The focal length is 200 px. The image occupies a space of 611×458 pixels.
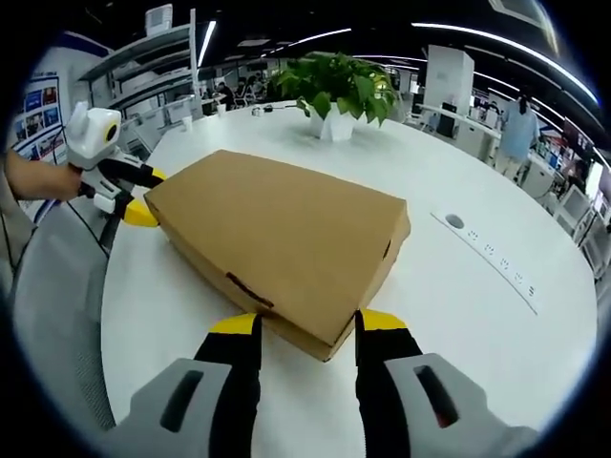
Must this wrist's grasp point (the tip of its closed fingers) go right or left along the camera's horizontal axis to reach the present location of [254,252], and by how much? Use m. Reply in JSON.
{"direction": "left", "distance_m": 0.047}

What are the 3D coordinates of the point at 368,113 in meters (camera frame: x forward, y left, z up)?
(0.506, -0.180, 0.330)

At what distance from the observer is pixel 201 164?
0.252m

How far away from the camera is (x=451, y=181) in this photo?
40.9 cm

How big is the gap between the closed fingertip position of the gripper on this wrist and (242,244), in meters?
0.072

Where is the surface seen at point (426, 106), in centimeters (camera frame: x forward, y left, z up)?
(254.7, -204.5, 204.1)

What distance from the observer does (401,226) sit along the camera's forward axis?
162 millimetres

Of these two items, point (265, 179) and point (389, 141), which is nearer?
point (265, 179)

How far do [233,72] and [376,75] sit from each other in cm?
666.1

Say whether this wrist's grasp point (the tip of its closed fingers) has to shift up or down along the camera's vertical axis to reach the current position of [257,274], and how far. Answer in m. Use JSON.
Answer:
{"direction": "up", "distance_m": 0.024}

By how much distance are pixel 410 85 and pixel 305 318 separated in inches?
252.21

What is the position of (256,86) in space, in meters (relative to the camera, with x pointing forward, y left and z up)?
(4.795, 1.484, 4.127)

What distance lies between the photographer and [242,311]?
196 millimetres

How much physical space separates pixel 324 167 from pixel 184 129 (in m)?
1.124

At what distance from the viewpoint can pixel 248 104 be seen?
4639 millimetres

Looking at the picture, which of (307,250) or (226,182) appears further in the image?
(226,182)

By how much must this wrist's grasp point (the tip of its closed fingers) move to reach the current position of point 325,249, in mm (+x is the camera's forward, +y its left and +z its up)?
(8, -1, 39)

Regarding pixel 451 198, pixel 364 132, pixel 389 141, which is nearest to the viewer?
pixel 451 198

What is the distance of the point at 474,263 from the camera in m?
0.223

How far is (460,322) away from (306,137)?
0.633 metres

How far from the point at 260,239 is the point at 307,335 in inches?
3.05

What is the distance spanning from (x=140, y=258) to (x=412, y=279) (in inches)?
15.94

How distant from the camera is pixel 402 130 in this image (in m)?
0.755

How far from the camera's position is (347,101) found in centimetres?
44.7

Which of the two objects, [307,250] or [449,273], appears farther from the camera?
[449,273]

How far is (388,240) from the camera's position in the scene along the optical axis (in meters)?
0.139

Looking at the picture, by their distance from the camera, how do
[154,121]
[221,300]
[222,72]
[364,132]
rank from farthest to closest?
[222,72] > [154,121] > [364,132] > [221,300]
